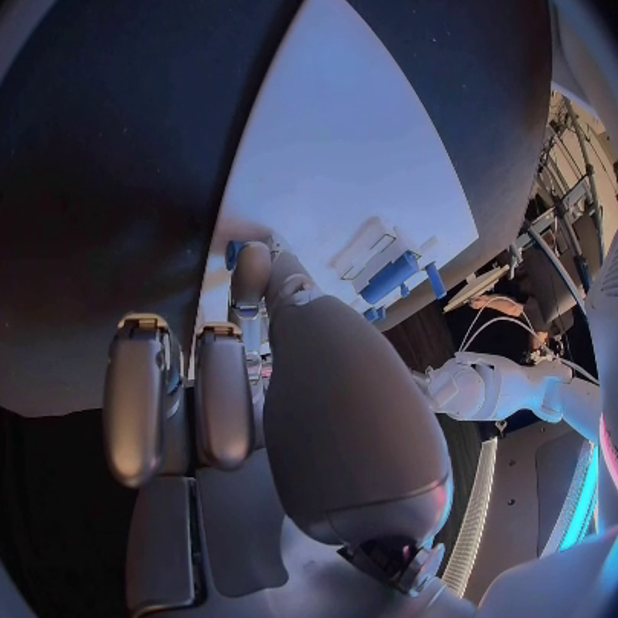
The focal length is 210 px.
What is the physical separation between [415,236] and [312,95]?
6.65 inches

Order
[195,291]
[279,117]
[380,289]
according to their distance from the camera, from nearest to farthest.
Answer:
[279,117] < [195,291] < [380,289]

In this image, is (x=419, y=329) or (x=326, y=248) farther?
(x=419, y=329)

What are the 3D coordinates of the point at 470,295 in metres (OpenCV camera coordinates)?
(1.353, -0.102, 1.429)

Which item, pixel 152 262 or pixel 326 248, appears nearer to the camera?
pixel 152 262

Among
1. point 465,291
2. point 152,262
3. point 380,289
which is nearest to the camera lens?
point 152,262

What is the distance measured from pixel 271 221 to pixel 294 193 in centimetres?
1.9

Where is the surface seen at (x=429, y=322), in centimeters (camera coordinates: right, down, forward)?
(118.8, 9.2, 184.5)

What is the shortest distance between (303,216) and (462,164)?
0.451 ft

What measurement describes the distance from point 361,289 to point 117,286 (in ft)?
0.669

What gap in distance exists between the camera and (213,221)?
0.098 metres

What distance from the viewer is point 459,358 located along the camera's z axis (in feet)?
1.205

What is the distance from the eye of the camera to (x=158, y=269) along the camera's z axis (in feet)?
0.340

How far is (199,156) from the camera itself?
0.069 meters

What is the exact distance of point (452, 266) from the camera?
394 millimetres

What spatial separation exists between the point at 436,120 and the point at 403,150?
2.7 centimetres

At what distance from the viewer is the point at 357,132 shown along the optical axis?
8.5 cm

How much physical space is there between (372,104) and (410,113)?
1.03 inches

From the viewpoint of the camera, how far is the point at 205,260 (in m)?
0.118

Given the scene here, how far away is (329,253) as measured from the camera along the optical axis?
0.541 ft

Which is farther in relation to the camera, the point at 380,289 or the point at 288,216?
the point at 380,289

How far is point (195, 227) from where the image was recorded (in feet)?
0.312

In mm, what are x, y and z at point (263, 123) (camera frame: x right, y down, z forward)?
(-17, -58, 67)
